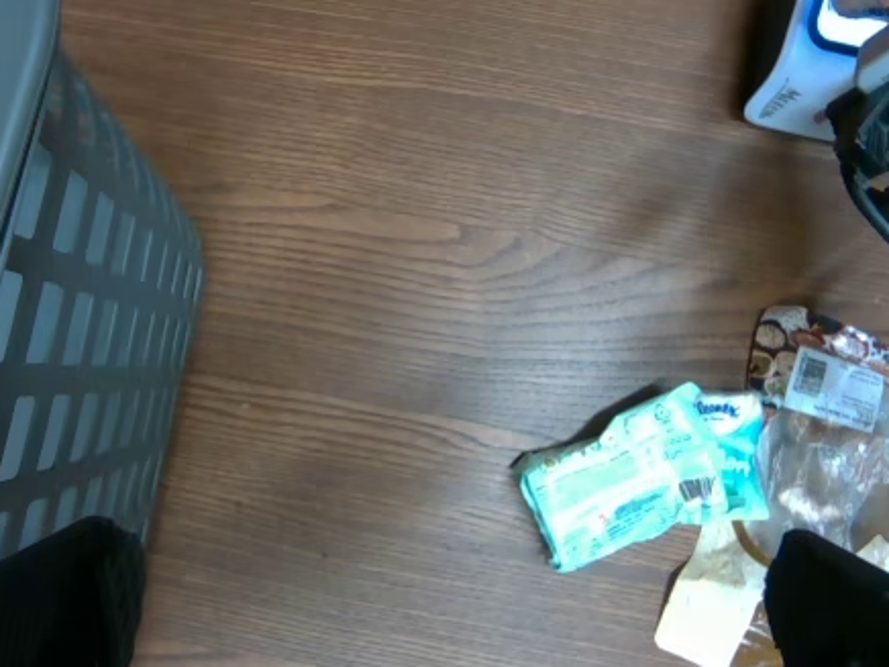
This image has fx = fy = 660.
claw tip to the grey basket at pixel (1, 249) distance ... 13 centimetres
